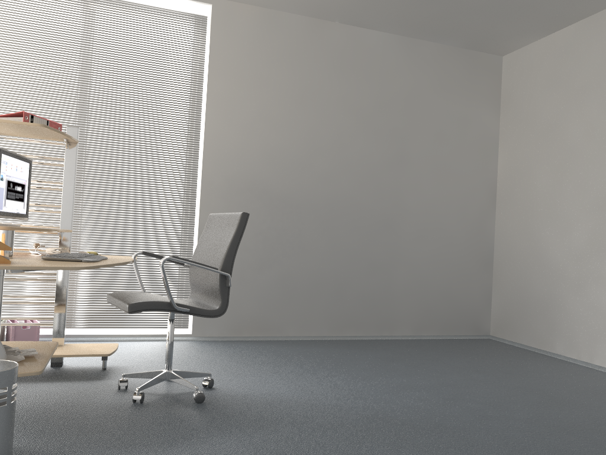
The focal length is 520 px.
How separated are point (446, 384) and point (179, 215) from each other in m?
2.56

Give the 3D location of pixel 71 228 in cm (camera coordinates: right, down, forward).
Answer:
(-151, 1, 343)

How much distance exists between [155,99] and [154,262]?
4.58ft

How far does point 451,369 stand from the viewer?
3939 millimetres

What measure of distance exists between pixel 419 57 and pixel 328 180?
1.61m

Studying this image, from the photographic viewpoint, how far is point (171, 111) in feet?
14.9

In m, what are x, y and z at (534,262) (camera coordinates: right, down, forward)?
(2.20, 0.33, 5.00)

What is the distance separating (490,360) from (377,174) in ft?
6.45

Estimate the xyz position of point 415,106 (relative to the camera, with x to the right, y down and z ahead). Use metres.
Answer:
(1.12, -1.20, 5.25)

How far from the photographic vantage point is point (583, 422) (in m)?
2.85

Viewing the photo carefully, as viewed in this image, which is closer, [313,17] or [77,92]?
[77,92]

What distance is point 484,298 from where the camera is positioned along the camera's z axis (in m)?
5.50

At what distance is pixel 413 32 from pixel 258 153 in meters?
1.97

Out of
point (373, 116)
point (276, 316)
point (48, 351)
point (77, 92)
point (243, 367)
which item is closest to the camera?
point (48, 351)

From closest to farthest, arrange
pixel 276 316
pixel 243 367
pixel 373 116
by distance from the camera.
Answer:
pixel 243 367, pixel 276 316, pixel 373 116

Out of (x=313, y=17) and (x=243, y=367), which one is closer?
(x=243, y=367)

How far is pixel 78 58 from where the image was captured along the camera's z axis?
14.1 feet

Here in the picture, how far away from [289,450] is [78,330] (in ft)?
9.10

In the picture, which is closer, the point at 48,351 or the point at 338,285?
the point at 48,351

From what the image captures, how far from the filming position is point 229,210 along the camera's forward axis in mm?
4633

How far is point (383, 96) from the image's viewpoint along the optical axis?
202 inches

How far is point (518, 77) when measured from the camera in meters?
5.36

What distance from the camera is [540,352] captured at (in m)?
4.82
